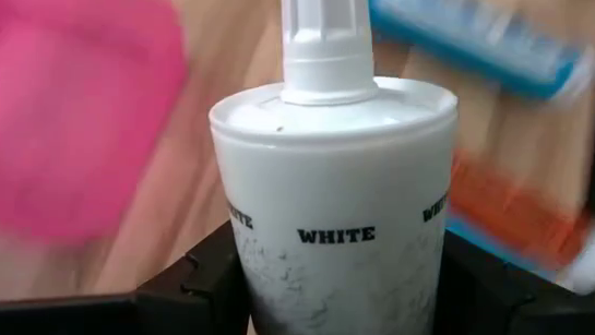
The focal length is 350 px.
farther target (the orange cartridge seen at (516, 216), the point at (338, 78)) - the orange cartridge seen at (516, 216)
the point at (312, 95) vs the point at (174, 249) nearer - the point at (312, 95)
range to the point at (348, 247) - 62 mm
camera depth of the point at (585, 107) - 331 mm
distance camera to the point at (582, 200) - 305 mm
